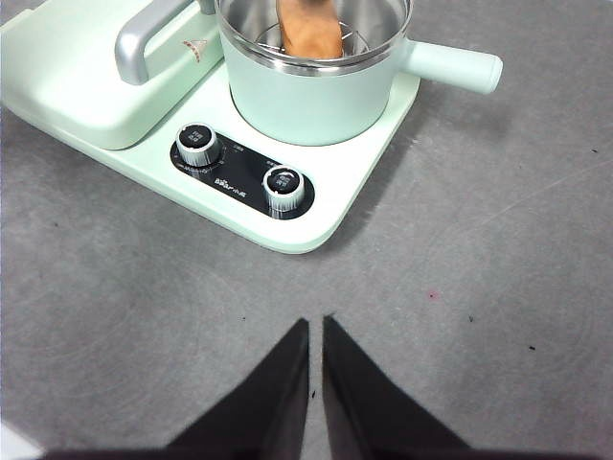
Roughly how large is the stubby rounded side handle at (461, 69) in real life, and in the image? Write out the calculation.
Real size: about 7.8 cm
Edges: (405, 59), (500, 76)
Size in the image = sqrt((500 - 405)^2 + (76 - 59)^2) = 97 px
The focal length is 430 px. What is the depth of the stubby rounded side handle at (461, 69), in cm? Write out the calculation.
Depth = focal length * real size / size in the image = 430 * 7.8 / 97 = 34.6 cm
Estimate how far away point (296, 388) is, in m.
0.092
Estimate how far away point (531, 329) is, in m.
0.371
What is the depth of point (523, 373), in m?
0.353
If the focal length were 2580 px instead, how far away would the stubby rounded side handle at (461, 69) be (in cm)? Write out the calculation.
Depth = focal length * real size / size in the image = 2580 * 7.8 / 97 = 207.5 cm
